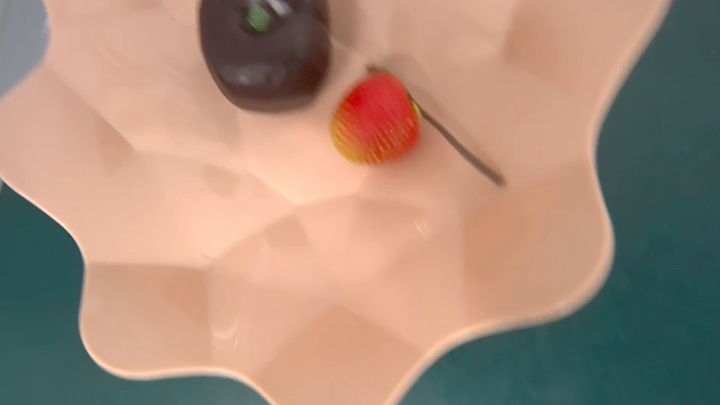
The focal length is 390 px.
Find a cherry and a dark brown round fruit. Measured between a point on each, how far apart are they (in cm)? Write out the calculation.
Cherry: at (374, 120), depth ≈ 16.8 cm
Dark brown round fruit: at (264, 34), depth ≈ 15.6 cm
Offset across the image ≈ 5.4 cm
Depth offset = 16.8 - 15.6 = 1.2 cm
Distance = √(offset across the image² + depth offset²) = √(5.4² + 1.2²) = 5.5 cm
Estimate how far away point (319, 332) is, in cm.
16.3
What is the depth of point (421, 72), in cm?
18.6
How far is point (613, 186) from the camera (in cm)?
18.3
